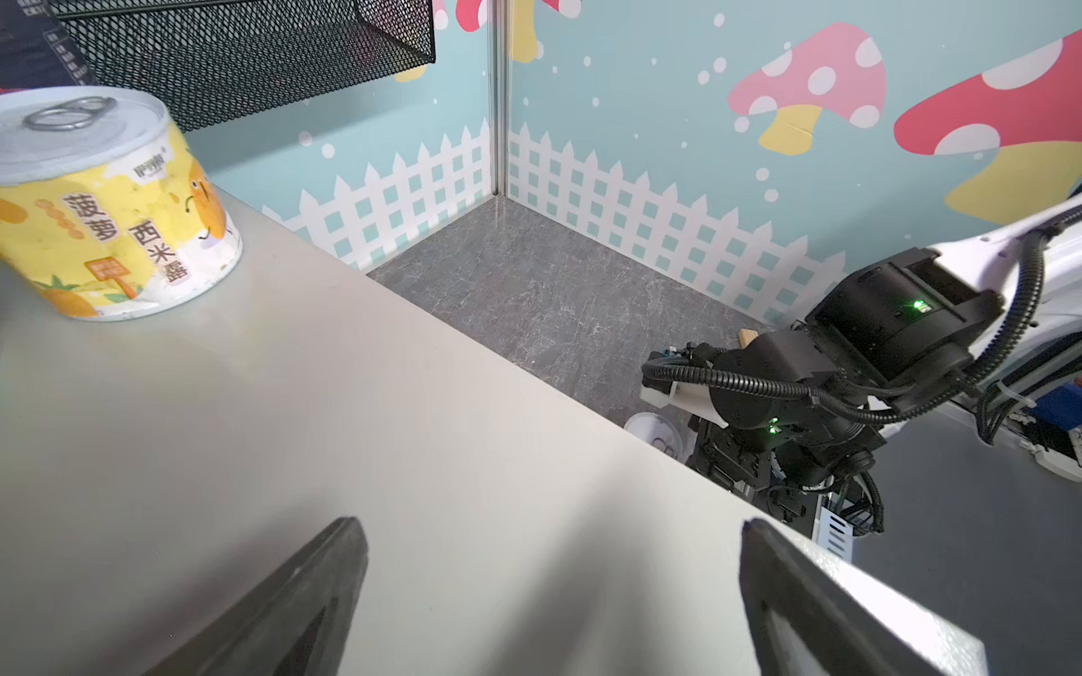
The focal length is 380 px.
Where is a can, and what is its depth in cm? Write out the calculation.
Pixel: (118, 231)
Endpoints: (120, 89), (120, 319)
Size in pixels = 319 - 89 = 230 px
Physical size ~ 9.3 cm
Depth = focal length * physical size / size in pixels = 380 * 9.3 / 230 = 15.4 cm
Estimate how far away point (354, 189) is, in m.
0.665
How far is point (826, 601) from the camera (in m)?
0.068
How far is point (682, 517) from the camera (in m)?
0.132
